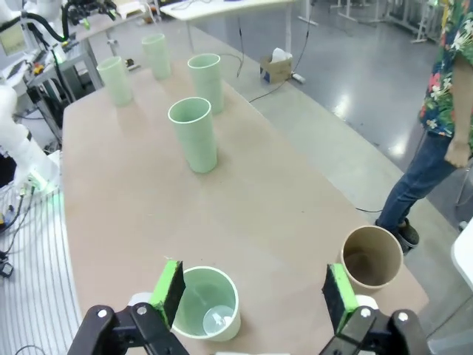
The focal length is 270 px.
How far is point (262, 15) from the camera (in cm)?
372.5
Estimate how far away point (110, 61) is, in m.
0.777
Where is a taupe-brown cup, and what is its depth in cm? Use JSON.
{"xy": [372, 258], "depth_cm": 35.7}
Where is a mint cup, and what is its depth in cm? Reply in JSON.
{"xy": [199, 127], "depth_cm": 50.4}
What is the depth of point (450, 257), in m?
1.210
